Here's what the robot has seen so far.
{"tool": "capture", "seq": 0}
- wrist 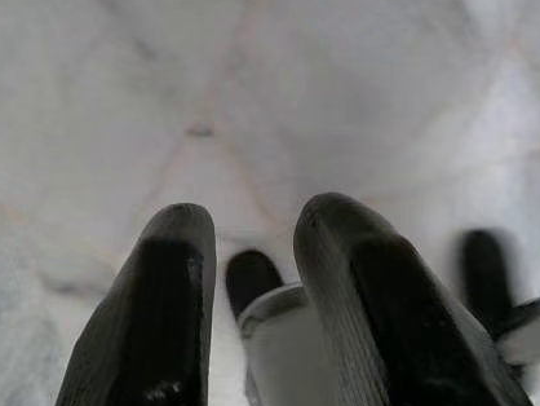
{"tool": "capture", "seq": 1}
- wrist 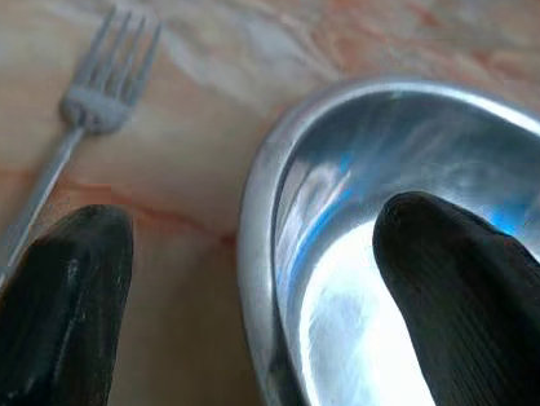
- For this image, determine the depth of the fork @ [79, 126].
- approximately 15.8 cm
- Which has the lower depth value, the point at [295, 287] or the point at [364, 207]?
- the point at [295, 287]
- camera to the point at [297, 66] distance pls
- approximately 23.0 cm
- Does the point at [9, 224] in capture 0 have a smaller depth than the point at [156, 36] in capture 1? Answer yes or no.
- no
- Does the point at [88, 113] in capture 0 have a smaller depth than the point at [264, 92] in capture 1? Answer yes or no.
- no
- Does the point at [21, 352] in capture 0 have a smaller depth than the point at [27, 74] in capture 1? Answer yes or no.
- no
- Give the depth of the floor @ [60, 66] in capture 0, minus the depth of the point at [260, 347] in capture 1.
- 56.9 cm
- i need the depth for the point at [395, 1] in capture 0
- approximately 69.1 cm
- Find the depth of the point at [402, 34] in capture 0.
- approximately 68.8 cm
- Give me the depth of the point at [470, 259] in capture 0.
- approximately 67.9 cm
